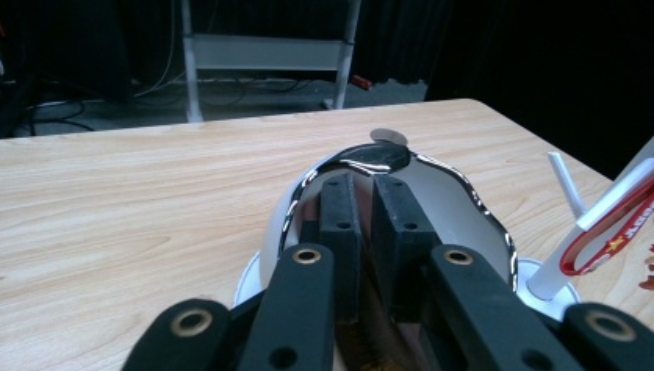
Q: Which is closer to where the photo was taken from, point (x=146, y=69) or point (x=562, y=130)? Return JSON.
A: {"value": "point (x=562, y=130)"}
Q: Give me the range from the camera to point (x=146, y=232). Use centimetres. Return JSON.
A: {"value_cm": 26.5}
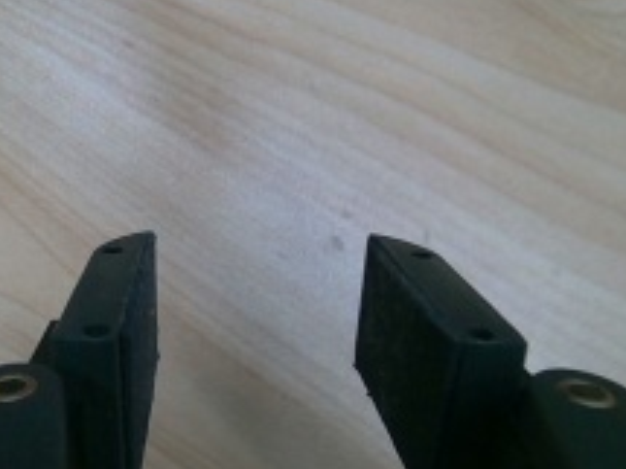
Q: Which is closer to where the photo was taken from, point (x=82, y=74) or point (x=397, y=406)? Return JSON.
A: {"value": "point (x=397, y=406)"}
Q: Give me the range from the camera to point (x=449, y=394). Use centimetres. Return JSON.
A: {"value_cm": 7.4}
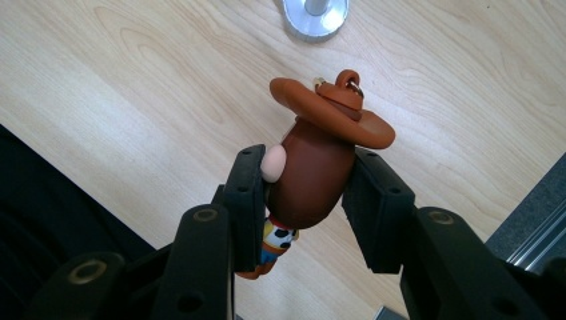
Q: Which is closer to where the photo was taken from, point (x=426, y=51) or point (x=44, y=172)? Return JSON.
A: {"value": "point (x=426, y=51)"}
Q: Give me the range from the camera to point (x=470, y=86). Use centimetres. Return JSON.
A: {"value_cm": 28.1}
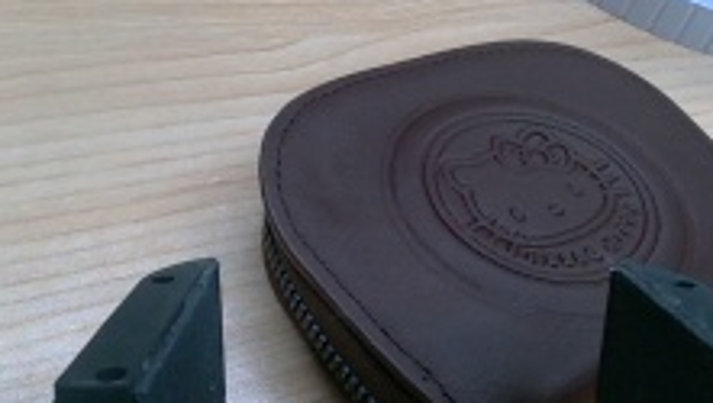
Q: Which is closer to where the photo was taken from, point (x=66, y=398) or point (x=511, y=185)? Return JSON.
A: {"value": "point (x=66, y=398)"}
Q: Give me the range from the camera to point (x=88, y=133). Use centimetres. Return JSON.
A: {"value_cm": 16.8}
